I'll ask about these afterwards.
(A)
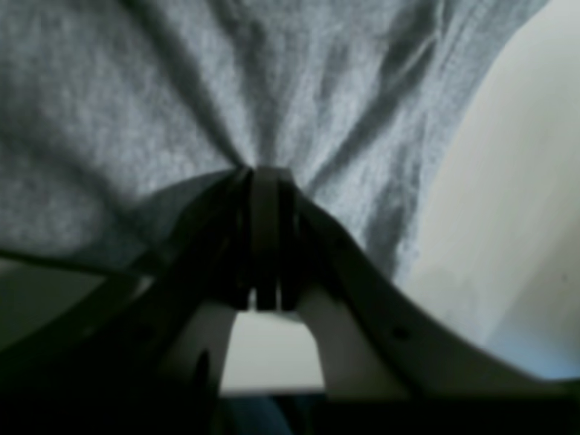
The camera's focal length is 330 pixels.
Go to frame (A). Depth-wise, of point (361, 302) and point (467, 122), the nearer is point (361, 302).
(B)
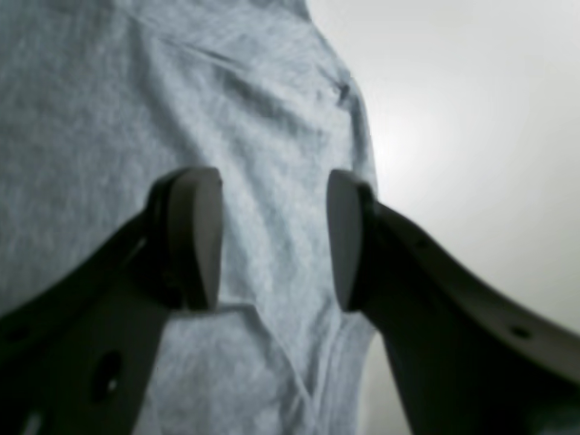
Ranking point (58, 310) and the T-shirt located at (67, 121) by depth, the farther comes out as the T-shirt located at (67, 121).
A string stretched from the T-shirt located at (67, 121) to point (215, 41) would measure 11.2 cm.
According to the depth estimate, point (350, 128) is 27.1 cm from the camera.
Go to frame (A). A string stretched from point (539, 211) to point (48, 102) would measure 31.3 cm.
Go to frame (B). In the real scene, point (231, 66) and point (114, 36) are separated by 7.5 cm, point to point.
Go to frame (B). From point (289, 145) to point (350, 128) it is 5.9 cm.
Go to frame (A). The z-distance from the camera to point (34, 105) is 8.4 cm.
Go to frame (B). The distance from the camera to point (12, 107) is 17.3 cm.
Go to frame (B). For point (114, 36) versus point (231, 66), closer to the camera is point (114, 36).
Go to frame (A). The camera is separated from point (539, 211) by 26.3 cm.
